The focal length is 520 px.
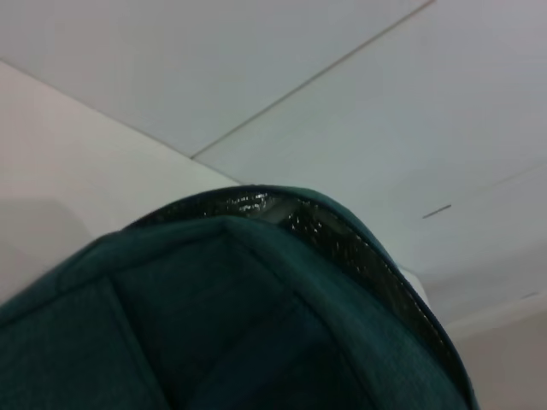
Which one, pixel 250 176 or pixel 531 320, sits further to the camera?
pixel 531 320

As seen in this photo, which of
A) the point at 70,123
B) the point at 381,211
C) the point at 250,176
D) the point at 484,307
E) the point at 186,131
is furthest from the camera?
the point at 484,307

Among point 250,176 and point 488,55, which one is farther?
point 250,176

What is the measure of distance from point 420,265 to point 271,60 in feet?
2.044

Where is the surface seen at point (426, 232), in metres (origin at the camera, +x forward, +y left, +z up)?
(0.799, -0.241, -0.039)

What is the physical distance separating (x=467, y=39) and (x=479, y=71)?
50 millimetres

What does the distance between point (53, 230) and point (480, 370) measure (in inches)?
57.28

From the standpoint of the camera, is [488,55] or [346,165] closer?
[488,55]

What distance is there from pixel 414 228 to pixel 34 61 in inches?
22.60

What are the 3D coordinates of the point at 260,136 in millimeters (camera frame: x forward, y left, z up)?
(499, 8, 69)

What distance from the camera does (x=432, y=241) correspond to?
0.837 m

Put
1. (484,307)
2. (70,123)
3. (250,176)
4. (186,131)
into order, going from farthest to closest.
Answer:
(484,307)
(250,176)
(186,131)
(70,123)

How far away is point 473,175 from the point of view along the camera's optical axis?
2.153ft

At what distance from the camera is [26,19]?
1.100 feet

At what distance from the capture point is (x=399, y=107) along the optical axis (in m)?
0.501

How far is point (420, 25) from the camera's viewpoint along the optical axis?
410 millimetres

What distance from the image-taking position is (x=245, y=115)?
0.466m

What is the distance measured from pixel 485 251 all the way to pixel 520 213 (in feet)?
0.482

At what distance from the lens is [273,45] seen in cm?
39.8

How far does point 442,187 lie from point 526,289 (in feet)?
2.240

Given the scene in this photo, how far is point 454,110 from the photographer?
52.4cm

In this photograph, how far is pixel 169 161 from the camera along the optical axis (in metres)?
0.484

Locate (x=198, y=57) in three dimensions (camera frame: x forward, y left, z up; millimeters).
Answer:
(394, 52, 113)
